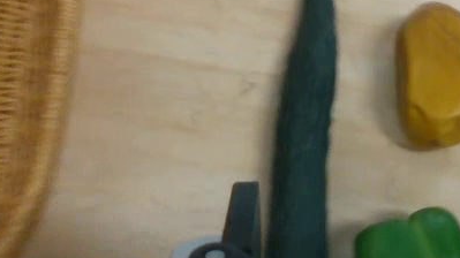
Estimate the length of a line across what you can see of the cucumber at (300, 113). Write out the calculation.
True size ≈ 3.3 cm
Opposite edges: (277, 113), (331, 115)
Size in the image = sqrt((331 - 277)^2 + (115 - 113)^2) = 54 px
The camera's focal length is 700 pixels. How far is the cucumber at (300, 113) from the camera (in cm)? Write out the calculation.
Distance = focal length * true size / size in the image = 700 * 3.3 / 54 = 42.8 cm
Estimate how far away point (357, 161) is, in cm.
43.9
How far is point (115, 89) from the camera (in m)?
0.447
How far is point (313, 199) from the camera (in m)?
0.396
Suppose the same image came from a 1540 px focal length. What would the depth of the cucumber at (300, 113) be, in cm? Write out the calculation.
Distance = focal length * true size / size in the image = 1540 * 3.3 / 54 = 94.1 cm
